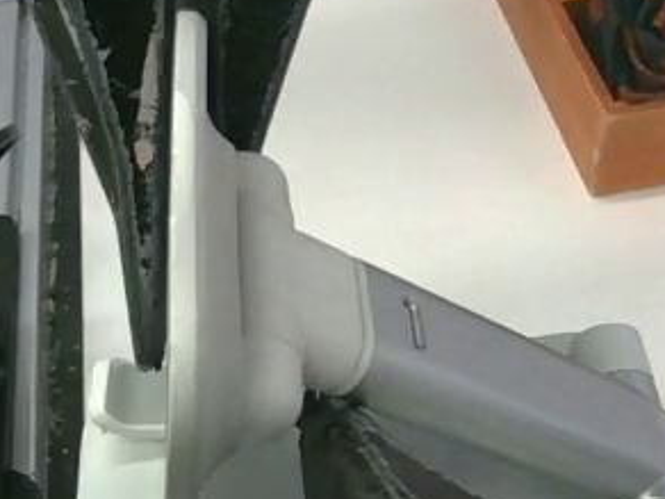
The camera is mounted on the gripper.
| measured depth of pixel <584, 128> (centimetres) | 47.5 |
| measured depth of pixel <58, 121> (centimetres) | 55.1 |
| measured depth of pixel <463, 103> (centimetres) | 53.4 |
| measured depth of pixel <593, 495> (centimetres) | 15.8 |
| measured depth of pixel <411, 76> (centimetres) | 55.2 |
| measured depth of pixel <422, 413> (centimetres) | 13.8 |
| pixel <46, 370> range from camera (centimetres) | 43.4 |
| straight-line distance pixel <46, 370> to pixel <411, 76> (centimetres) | 25.5 |
